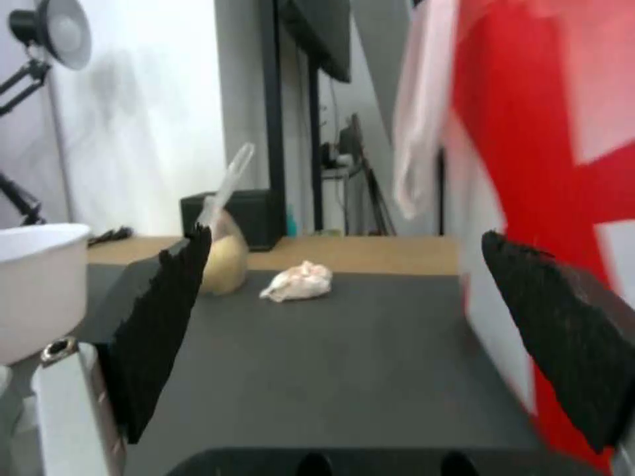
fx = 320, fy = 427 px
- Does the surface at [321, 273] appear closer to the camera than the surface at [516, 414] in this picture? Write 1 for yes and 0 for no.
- 0
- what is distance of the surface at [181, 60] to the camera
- 842mm.
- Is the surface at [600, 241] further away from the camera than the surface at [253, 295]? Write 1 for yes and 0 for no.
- 0
